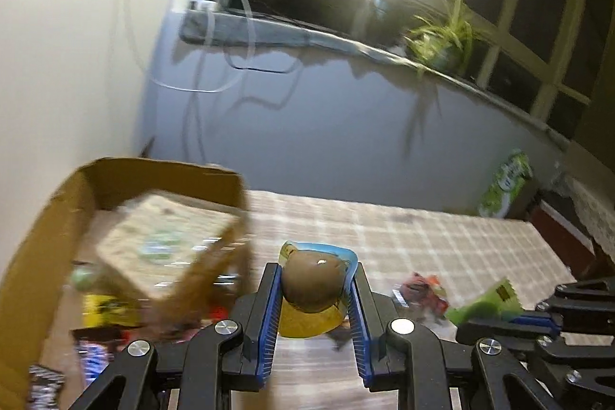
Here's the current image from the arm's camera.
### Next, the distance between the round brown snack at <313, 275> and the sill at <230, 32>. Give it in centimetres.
62.9 cm

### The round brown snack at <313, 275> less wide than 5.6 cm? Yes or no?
yes

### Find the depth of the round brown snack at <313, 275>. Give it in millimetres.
105 mm

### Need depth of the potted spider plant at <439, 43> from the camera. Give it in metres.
0.647 m

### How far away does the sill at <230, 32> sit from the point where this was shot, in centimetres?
56.1 cm

